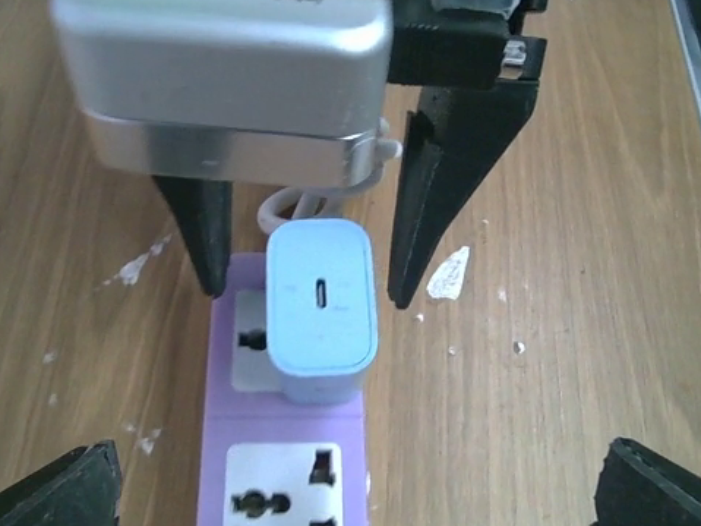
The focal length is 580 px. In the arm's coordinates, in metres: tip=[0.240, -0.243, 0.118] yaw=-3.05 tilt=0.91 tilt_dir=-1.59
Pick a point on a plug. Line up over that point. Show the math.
Plug: at (319, 260)
Where the gripper would land: (322, 511)
Error right in the image ≈ -0.004 m
Error up in the image ≈ 0.059 m
Image right, in the arm's axes = (cos(yaw), sin(yaw)) = (cos(-3.05), sin(-3.05)) = (-0.996, -0.091)
Image up, in the arm's axes = (-sin(yaw), cos(yaw)) = (0.091, -0.996)
Move = error right × image right + error up × image up = -0.004 × (-0.996, -0.091) + 0.059 × (0.091, -0.996) = (0.009, -0.058) m
New position = tip + move = (0.240, -0.243) + (0.009, -0.058) = (0.249, -0.301) m
Length of the move = √(0.009² + (-0.058)²) = 0.059 m
Lined up already (within 0.02 m)? 0.059 ≥ 0.02, so no
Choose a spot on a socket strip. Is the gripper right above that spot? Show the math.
Socket strip: at (252, 425)
Where the gripper would land: (322, 511)
Error right in the image ≈ -0.021 m
Error up in the image ≈ 0.024 m
Image right, in the arm's axes = (cos(yaw), sin(yaw)) = (cos(-3.05), sin(-3.05)) = (-0.996, -0.091)
Image up, in the arm's axes = (-sin(yaw), cos(yaw)) = (0.091, -0.996)
Move = error right × image right + error up × image up = -0.021 × (-0.996, -0.091) + 0.024 × (0.091, -0.996) = (0.023, -0.022) m
New position = tip + move = (0.240, -0.243) + (0.023, -0.022) = (0.263, -0.265) m
Length of the move = √(0.023² + (-0.022)²) = 0.032 m
Lined up (within 0.02 m)? 0.032 ≥ 0.02, so no
